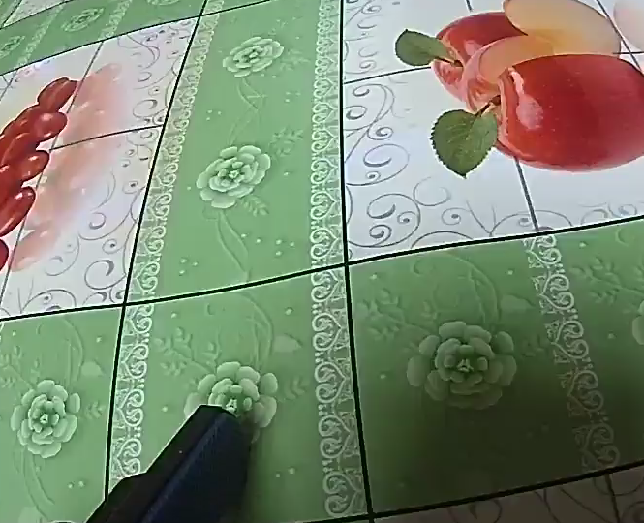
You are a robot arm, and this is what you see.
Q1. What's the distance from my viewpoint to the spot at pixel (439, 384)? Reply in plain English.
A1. From the lens, the spot at pixel (439, 384) is about 0.119 m away.

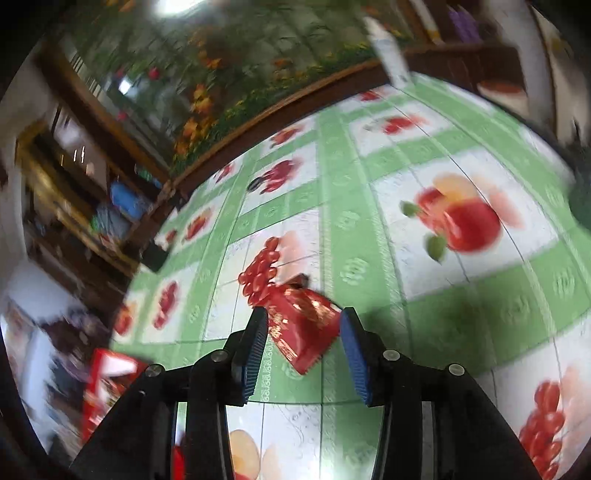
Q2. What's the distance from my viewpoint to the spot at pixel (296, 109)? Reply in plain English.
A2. From the lens, the spot at pixel (296, 109) is about 0.995 m away.

